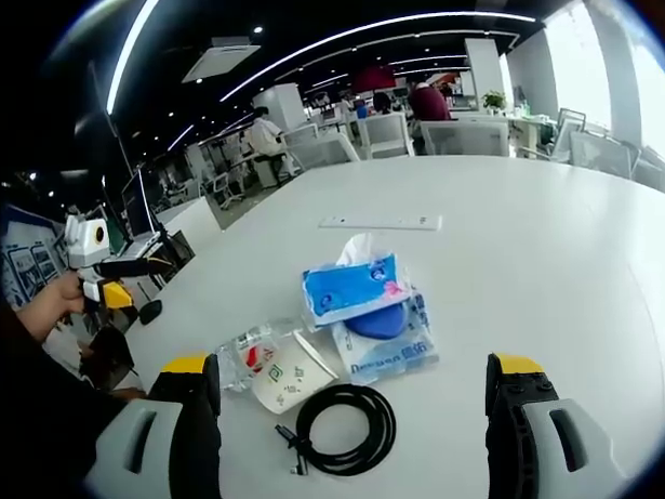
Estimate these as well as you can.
Of the blue tissue pack near (353,288) and the spot at (341,129), the one nearer the lens is the blue tissue pack near (353,288).
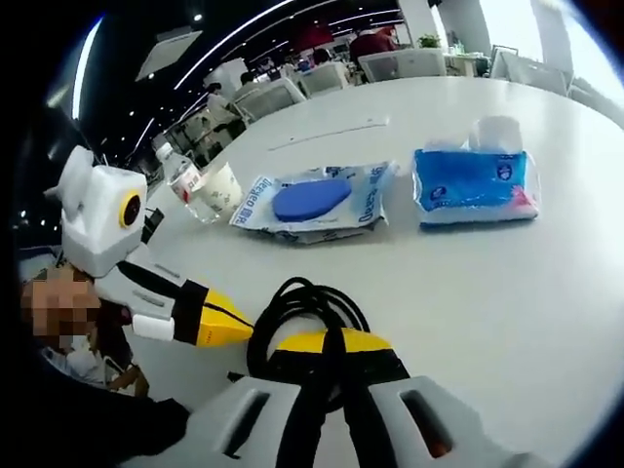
Of the paper cup near (224,188) and the thin white strip near (327,135), the one nearer the lens is the paper cup.
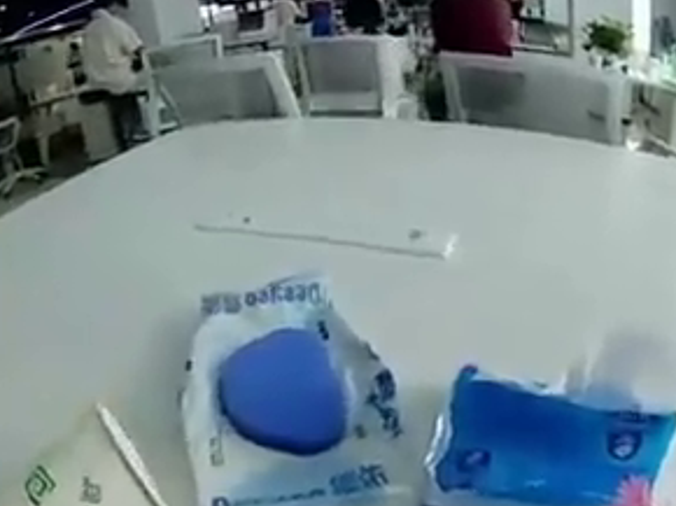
Of the spot at (616,43) and the cup near (73,497), the one nearer the lens is the cup near (73,497).
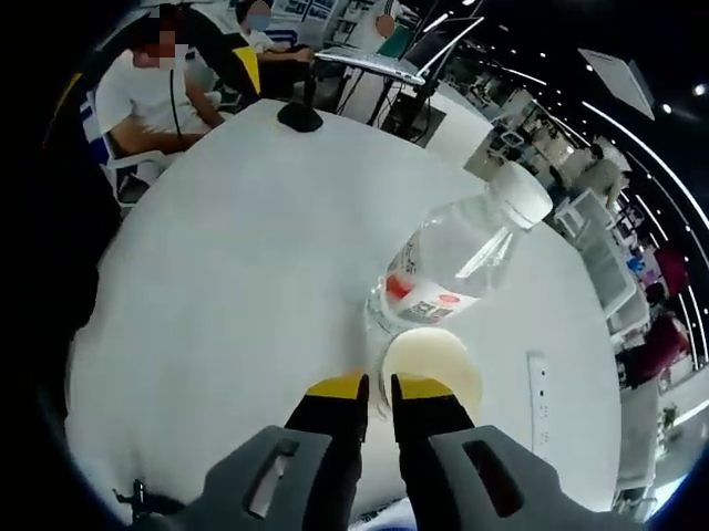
Of the white table near (222,277) and the spot at (511,183), the one nearer the lens is the spot at (511,183).
